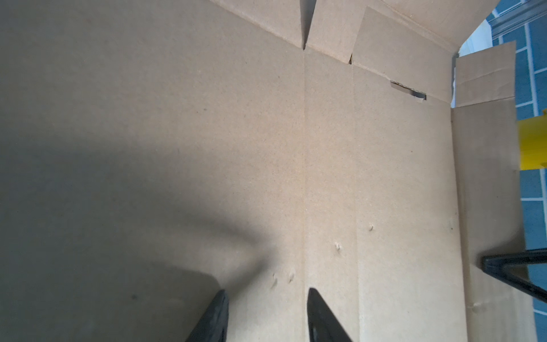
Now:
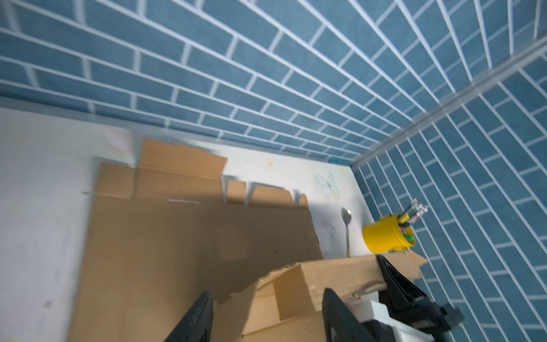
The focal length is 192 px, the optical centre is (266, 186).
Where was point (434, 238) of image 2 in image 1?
out of view
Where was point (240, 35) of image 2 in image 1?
out of view
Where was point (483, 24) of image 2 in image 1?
out of view
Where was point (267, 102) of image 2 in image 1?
out of view
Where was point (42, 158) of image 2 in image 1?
out of view
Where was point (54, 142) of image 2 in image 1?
out of view
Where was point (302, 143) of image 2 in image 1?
out of view
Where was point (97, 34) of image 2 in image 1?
out of view
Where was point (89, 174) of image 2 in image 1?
out of view
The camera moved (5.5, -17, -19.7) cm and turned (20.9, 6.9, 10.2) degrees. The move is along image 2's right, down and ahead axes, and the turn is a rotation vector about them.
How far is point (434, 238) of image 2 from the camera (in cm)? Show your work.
In image 1: out of view, so can't triangulate
Estimated depth ≈ 66.1 cm
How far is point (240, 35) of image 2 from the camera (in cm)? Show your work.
In image 1: out of view, so can't triangulate
Estimated depth ≈ 30.4 cm
